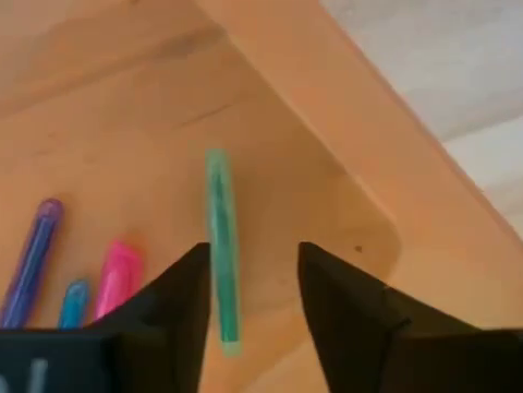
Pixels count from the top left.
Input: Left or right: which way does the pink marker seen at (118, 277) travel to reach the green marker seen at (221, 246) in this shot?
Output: right
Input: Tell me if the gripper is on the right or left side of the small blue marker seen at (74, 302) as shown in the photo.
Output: right
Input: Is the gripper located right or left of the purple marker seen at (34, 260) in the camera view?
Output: right
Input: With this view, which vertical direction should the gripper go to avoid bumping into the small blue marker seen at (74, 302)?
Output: up
